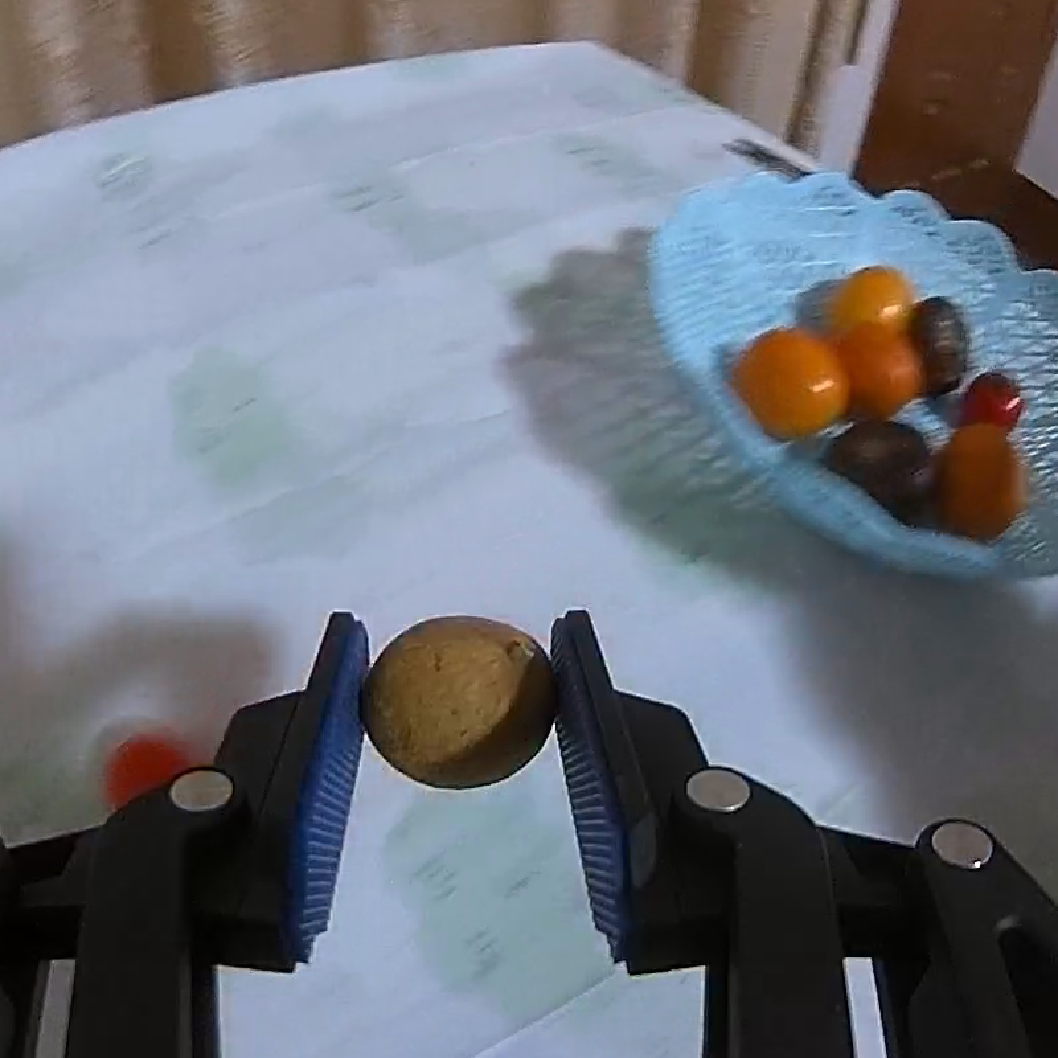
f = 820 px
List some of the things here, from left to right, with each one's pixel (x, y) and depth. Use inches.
red cherry tomato: [144, 761], 6.9 in
orange fruit: [791, 382], 10.4 in
orange fruit: [882, 366], 10.6 in
orange fruit: [884, 296], 11.7 in
dark brown fruit: [892, 462], 9.5 in
dark brown fruit: [938, 332], 11.3 in
orange fruit: [984, 484], 9.1 in
red cherry tomato: [991, 398], 10.7 in

